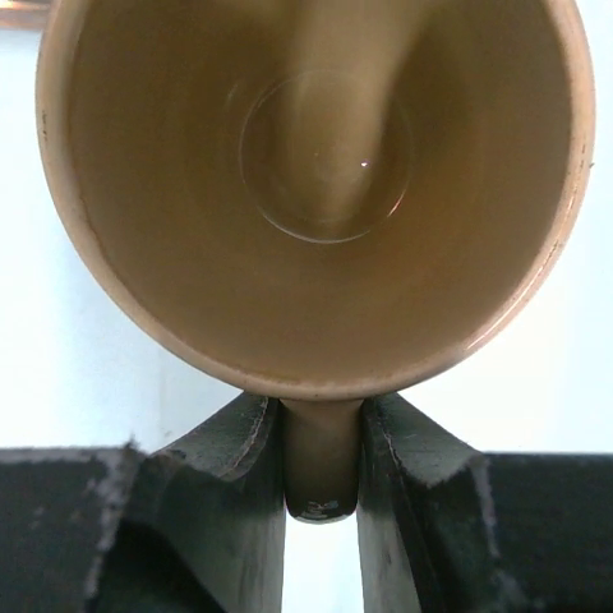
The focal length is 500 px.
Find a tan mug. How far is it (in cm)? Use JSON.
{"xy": [321, 192], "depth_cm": 15.7}
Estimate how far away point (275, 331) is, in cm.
11.2
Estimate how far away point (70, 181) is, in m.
0.09
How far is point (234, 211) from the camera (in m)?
0.14
